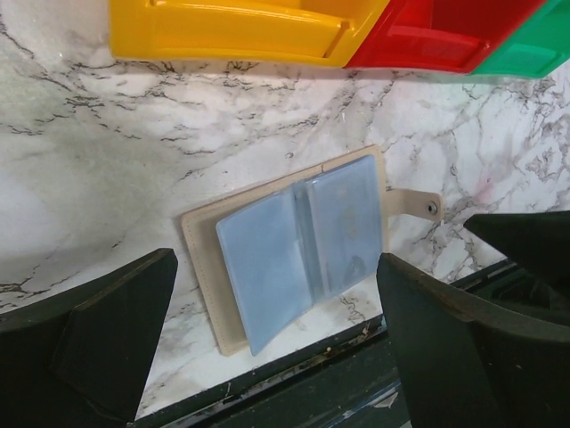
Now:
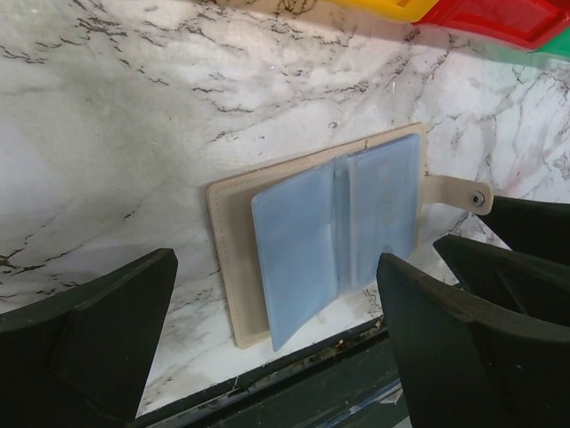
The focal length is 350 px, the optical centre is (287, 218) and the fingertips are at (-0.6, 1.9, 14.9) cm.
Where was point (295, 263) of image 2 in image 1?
[264, 277]
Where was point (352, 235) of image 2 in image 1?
[318, 249]
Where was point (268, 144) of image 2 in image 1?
[231, 177]
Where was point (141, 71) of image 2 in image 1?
[117, 131]
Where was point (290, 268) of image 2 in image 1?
[261, 281]
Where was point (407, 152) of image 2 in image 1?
[363, 172]
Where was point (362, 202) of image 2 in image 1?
[324, 219]
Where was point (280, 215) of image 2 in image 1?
[246, 235]
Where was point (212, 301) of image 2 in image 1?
[195, 314]
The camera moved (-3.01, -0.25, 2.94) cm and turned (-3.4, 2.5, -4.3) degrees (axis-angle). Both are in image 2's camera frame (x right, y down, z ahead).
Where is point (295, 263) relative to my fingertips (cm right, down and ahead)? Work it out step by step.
In image 1: (264, 277)
Lens distortion: small
With the camera's turn undone = (264, 277) rotated by (3.4, -2.5, 4.3) degrees = (245, 254)
Shift in x = 245 − 295 = -50 px
Pixels from centre = 245 − 287 = -42 px
Depth = (focal length × move right − pixels from centre × move ahead) / shift = (350 × (-3.01) − (-42) × 2.94) / (-50) = (-1053.5 − (-123.48)) / (-50) = -930.02 / (-50) = 18.6 cm
Right of the camera = (x − centre x) × depth / focal length = (295 − 287) × 18.6 / 350 = 0.4 cm
Down from the camera = (y − centre y) × depth / focal length = (263 − 218) × 18.6 / 350 = 2.4 cm
Offset = (right, down, depth) − fingertips = (0.4, 2.4, 18.6) − (-0.6, 1.9, 14.9) = (1.0, 0.5, 3.7) cm
Would closing now pinch that exact spot? no
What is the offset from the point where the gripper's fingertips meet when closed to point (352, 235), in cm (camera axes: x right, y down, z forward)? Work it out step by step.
In image 1: (318, 249)
Lens distortion: small
With the camera's turn undone = (318, 249) rotated by (3.4, -2.5, 4.3) degrees = (301, 230)
Shift in x = 301 − 352 = -51 px
Pixels from centre = 301 − 287 = 14 px
Depth = (focal length × move right − pixels from centre × move ahead) / shift = (350 × (-3.01) − 14 × 2.94) / (-51) = (-1053.5 − 41.16) / (-51) = -1094.66 / (-51) = 21.5 cm
Right of the camera = (x − centre x) × depth / focal length = (352 − 287) × 21.5 / 350 = 4.0 cm
Down from the camera = (y − centre y) × depth / focal length = (235 − 218) × 21.5 / 350 = 1.0 cm
Offset = (right, down, depth) − fingertips = (4.0, 1.0, 21.5) − (-0.6, 1.9, 14.9) = (4.6, -0.9, 6.6) cm
Would closing now pinch that exact spot? no
